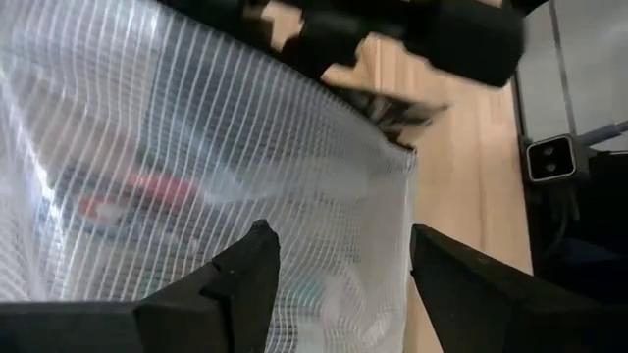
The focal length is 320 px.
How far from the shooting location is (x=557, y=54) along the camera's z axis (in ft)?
6.968

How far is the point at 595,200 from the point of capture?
323 mm

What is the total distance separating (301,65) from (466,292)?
10.5 cm

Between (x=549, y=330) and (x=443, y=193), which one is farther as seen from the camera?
(x=443, y=193)

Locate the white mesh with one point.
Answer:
(197,176)

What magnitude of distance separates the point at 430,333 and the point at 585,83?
8.433ft

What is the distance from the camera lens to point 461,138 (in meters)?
0.328

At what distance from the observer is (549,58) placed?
2073 millimetres

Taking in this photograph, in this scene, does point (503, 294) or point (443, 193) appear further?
point (443, 193)

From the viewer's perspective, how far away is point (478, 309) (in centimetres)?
6.8

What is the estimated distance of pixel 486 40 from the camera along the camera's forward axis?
0.112 meters

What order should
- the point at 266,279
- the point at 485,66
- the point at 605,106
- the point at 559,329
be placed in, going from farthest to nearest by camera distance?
the point at 605,106 > the point at 485,66 > the point at 266,279 > the point at 559,329

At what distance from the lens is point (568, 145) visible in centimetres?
31.8

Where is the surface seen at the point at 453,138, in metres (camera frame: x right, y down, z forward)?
(0.140, -0.041, 0.323)

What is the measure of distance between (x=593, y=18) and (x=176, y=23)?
2867 millimetres

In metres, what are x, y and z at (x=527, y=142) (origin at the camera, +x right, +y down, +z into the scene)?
(0.245, -0.043, 0.366)

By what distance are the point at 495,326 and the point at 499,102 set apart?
1.240 feet

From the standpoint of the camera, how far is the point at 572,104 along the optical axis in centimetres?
207.0
